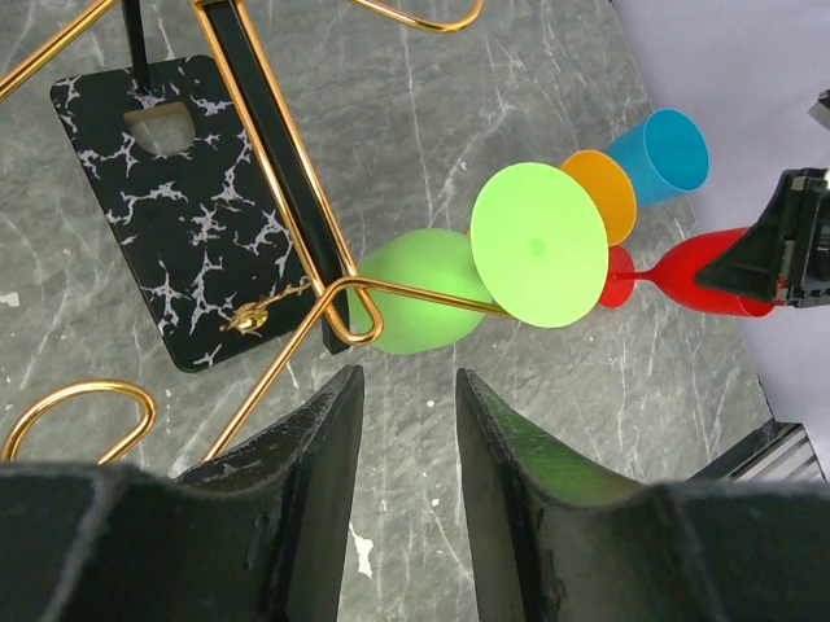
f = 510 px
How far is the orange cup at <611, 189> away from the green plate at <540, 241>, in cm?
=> 26.1cm.
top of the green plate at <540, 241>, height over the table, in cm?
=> 29.3cm.
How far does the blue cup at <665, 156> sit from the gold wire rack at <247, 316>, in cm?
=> 44.0cm.
